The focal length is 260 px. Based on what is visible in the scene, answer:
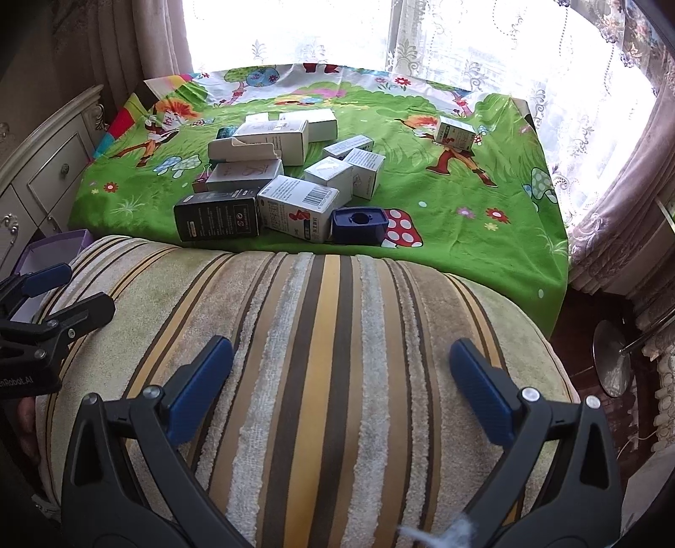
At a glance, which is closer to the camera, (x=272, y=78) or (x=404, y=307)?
(x=404, y=307)

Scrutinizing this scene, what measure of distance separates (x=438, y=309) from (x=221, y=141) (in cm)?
26.9

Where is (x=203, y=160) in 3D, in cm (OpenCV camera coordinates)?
(-21.8, -16.0, 34.6)

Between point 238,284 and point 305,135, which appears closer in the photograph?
point 238,284

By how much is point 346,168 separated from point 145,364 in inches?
9.34

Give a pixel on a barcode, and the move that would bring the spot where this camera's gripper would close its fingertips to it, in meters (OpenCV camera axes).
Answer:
[316, 195], offset (-0.024, -0.096, 0.100)

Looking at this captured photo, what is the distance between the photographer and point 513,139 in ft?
1.168

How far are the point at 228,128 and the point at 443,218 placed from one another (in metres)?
0.323

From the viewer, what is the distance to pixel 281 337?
116 millimetres

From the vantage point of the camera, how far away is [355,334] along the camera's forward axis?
4.67 inches

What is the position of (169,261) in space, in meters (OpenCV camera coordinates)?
(-0.137, 0.000, 0.173)

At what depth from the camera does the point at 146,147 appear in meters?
0.390

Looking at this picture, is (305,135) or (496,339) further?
(305,135)

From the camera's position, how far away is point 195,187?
28.6 centimetres

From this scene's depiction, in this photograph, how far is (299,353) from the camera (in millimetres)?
109

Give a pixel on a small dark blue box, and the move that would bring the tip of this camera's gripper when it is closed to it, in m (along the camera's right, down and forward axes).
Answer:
[358,225], offset (0.014, -0.068, 0.098)

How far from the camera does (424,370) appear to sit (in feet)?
0.340

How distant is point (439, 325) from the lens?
0.414 ft

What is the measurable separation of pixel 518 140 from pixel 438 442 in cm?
47.5
